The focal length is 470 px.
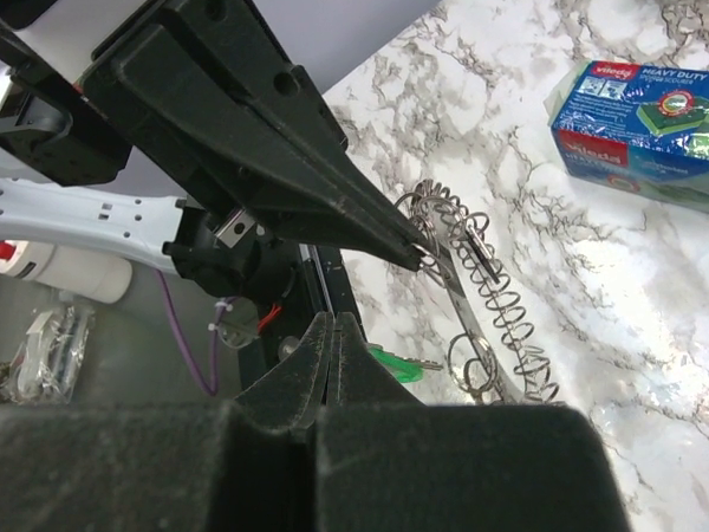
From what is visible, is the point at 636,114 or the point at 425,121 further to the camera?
the point at 425,121

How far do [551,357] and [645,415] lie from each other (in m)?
0.071

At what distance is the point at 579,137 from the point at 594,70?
0.055 m

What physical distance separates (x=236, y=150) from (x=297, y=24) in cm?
50.9

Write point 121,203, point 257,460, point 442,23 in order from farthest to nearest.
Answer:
point 442,23 → point 121,203 → point 257,460

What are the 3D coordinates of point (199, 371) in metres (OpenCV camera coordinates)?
(-0.189, 0.128, 0.563)

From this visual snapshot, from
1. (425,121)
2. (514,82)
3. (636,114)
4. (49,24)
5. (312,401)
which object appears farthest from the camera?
(425,121)

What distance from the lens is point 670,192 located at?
325mm

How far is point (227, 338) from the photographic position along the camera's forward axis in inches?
22.18

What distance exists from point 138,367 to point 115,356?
0.071 meters

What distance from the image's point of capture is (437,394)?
1.287 ft

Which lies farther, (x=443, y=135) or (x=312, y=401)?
(x=443, y=135)

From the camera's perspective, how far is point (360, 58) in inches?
25.50

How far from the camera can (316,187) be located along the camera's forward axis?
0.544ft

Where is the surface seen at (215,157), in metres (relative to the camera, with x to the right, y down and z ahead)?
(-0.055, -0.043, 0.182)

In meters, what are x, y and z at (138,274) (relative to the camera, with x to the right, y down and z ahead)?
(-0.344, 0.014, 0.738)

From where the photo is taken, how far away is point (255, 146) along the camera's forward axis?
16.4 cm

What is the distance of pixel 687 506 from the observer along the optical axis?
10.93 inches

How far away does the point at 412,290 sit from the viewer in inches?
17.51

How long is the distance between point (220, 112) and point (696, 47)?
41.6 cm

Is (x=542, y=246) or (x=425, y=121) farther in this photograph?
(x=425, y=121)

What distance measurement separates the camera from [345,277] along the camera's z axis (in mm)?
499

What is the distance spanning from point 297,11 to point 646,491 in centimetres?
60.6
